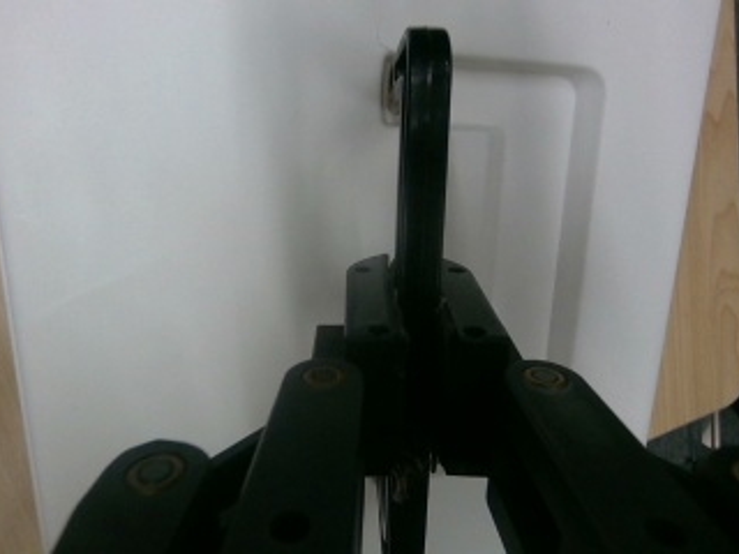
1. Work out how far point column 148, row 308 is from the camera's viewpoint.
197 mm.
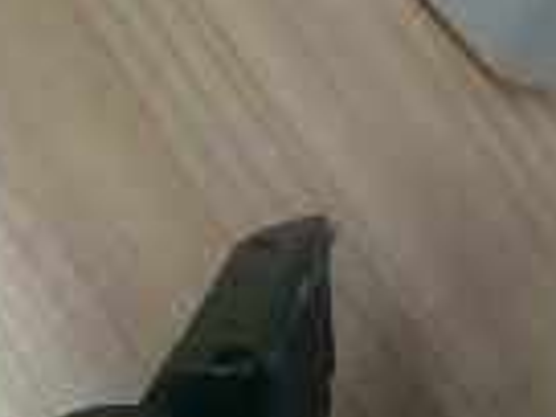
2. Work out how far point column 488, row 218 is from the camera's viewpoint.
132 mm.
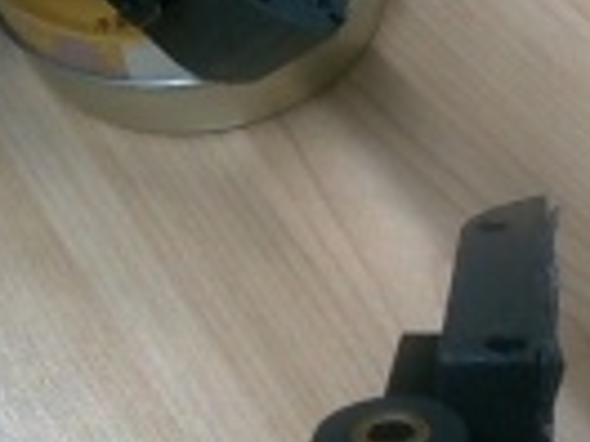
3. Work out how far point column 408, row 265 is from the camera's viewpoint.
157 mm.
